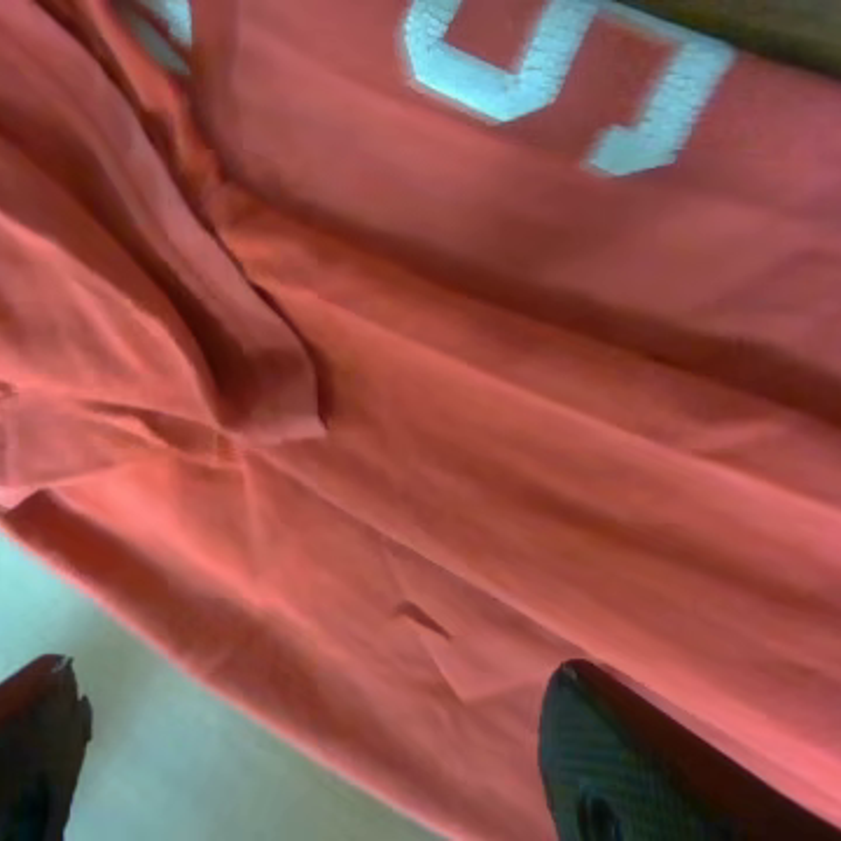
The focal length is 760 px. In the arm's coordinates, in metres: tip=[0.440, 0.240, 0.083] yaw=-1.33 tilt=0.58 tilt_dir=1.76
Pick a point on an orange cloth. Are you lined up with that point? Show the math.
Orange cloth: at (445, 412)
Where the gripper would land: (504, 486)
Error right in the image ≈ -0.013 m
Error up in the image ≈ 0.013 m
Image right, in the arm's axes = (cos(yaw), sin(yaw)) = (cos(-1.33), sin(-1.33)) = (0.238, -0.971)
Image up, in the arm's axes = (-sin(yaw), cos(yaw)) = (0.971, 0.238)
Move = error right · image right + error up · image up = -0.013 · (0.238, -0.971) + 0.013 · (0.971, 0.238) = (0.010, 0.016) m
New position = tip + move = (0.440, 0.240) + (0.010, 0.016) = (0.450, 0.256) m
Distance to move = √(0.010² + 0.016²) = 0.019 m
Lined up (within 0.02 m)? 0.019 < 0.02, so yes
